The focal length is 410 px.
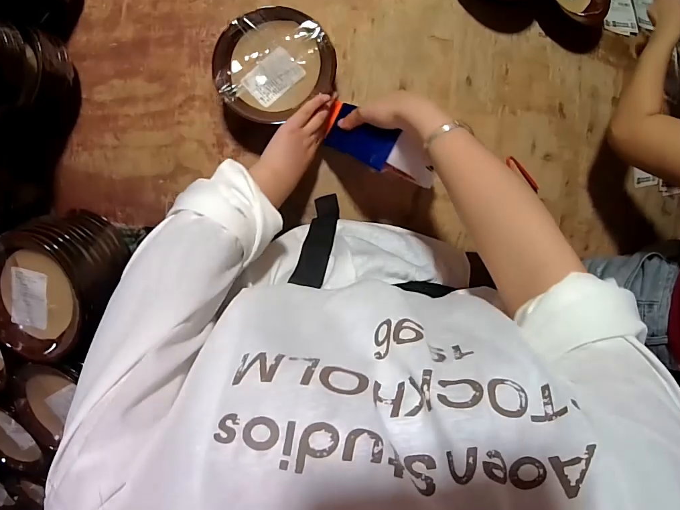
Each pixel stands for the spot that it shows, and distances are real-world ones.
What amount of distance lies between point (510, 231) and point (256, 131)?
373 millimetres

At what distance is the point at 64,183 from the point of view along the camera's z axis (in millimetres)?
508

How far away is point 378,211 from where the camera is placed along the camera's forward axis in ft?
1.916

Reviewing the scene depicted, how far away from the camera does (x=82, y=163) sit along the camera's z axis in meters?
0.501

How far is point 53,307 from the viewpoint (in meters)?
0.373

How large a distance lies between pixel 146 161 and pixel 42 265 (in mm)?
218

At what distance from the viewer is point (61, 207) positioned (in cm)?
52.4

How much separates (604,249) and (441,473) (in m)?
0.663

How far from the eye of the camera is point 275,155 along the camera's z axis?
422 millimetres

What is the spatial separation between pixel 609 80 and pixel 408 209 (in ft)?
1.482

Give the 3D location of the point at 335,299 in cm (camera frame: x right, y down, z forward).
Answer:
(-0.4, 3.4, 31.5)

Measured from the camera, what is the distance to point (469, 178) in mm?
306

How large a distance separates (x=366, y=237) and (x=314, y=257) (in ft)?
0.285

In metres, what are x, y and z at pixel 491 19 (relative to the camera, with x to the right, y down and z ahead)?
(0.239, -0.347, 0.519)

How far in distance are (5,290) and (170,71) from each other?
360 millimetres

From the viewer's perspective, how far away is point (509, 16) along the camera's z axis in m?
0.511

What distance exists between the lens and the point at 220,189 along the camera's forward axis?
0.355m

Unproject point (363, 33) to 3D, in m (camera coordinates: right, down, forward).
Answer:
(0.038, -0.303, 0.510)
